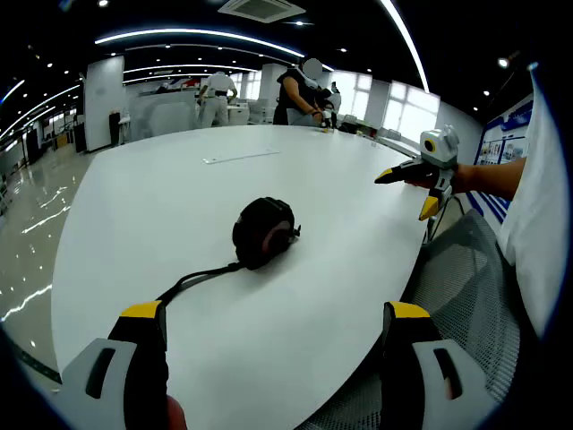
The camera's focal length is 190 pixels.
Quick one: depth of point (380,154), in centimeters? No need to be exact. 115 cm
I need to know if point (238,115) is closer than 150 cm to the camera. no
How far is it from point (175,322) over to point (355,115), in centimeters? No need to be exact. 660 cm
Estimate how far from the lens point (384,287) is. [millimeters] 250 mm
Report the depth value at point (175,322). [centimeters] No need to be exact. 16 cm
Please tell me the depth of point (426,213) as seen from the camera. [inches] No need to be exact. 10 in
